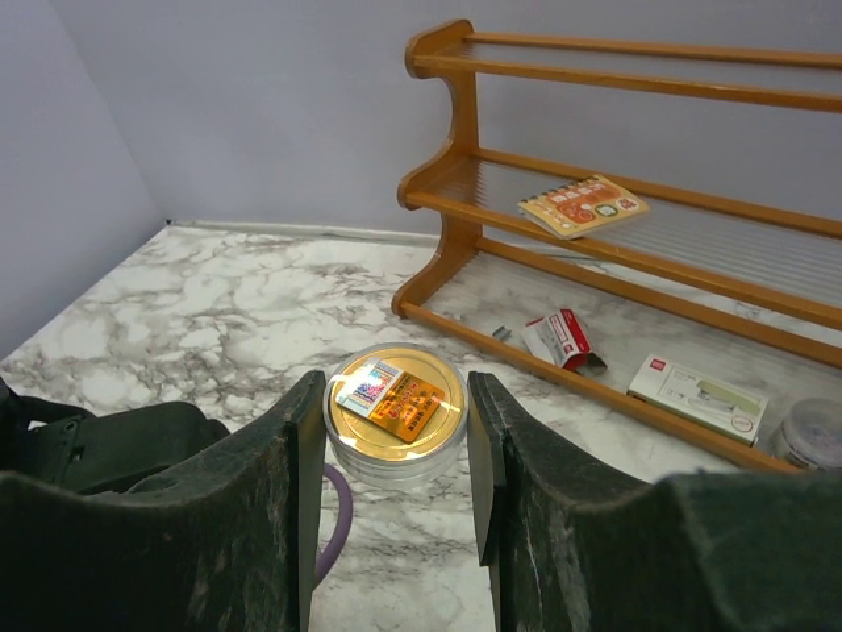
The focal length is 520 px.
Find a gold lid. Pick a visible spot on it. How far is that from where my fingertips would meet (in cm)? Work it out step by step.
Where the fingertips would meet: at (399, 382), depth ~ 14.9 cm
Gold lid: at (358, 433), depth ~ 13.1 cm
Forward = object depth - fingertip depth = 13.1 - 14.9 = -1.8 cm
Right of the fingertips ~ -1.0 cm
Down from the fingertips ~ 1.1 cm
Distance = sqrt(forward**2 + right**2 + down**2) = sqrt((-1.8)**2 + (-1.0)**2 + 1.1**2) = 2.3 cm
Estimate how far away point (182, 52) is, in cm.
73.9
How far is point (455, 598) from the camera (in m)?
0.405
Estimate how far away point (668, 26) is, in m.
0.538
